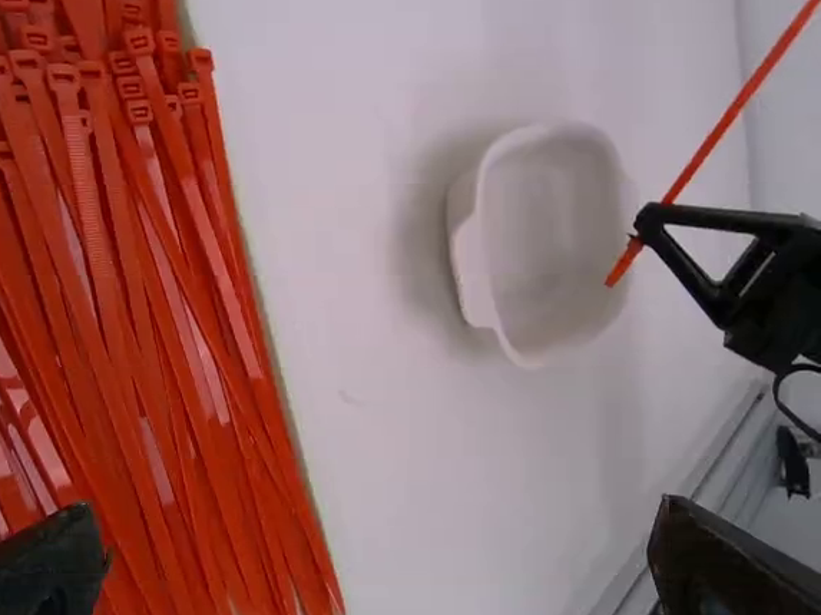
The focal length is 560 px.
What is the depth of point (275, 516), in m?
0.255
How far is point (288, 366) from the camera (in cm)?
26.9
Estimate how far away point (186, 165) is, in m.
0.217
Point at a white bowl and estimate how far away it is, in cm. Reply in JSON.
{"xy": [536, 214], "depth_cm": 41.3}
